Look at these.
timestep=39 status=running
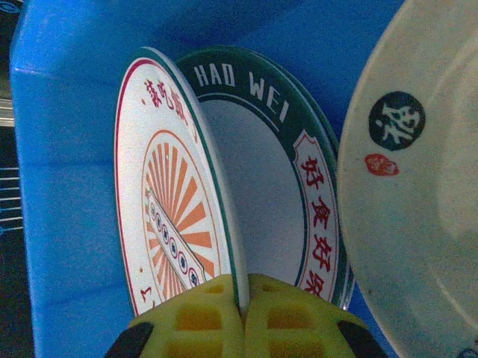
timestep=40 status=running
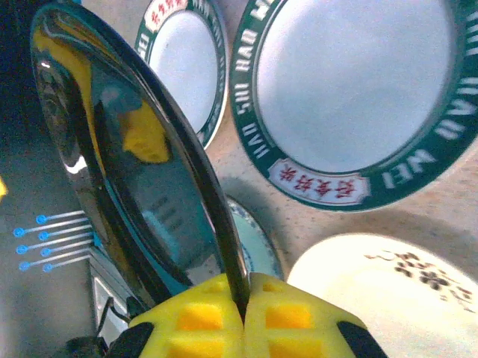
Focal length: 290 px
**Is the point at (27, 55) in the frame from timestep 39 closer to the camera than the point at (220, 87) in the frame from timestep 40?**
yes

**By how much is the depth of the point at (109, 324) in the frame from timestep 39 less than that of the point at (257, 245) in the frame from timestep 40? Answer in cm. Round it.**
5 centimeters

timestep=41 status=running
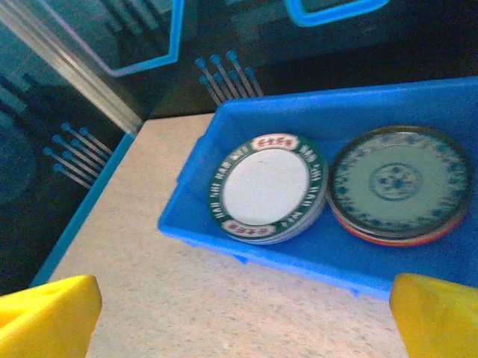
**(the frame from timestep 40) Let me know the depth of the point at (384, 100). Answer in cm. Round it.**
approximately 17 centimeters

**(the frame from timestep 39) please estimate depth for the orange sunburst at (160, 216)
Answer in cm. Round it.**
approximately 17 centimeters

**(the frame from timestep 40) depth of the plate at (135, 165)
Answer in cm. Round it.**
approximately 14 centimeters

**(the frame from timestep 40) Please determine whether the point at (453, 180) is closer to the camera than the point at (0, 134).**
yes

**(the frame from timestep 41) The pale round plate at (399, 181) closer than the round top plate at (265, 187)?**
yes

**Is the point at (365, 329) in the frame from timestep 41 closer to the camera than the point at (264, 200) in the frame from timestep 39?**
no

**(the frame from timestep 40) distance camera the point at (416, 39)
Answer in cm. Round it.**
approximately 16 centimeters

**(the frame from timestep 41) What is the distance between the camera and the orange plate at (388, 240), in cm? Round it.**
approximately 32 centimeters

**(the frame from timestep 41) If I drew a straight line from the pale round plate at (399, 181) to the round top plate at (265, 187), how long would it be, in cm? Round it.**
approximately 18 centimeters

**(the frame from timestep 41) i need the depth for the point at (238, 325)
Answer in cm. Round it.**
approximately 37 centimeters

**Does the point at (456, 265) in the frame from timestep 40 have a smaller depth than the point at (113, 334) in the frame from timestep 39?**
yes

